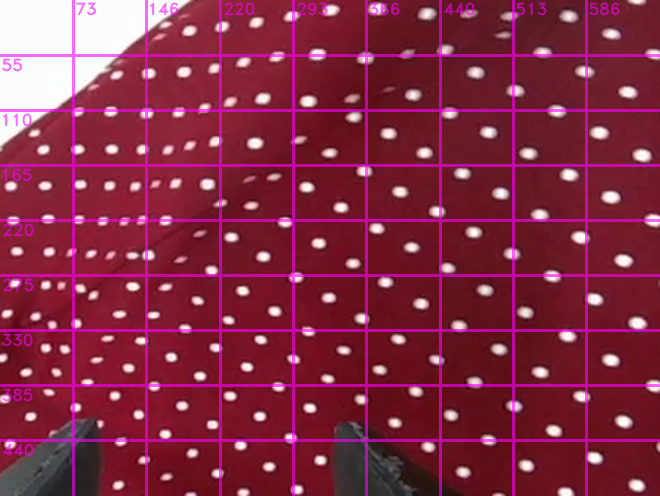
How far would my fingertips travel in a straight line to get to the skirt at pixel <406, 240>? 12.2 centimeters.
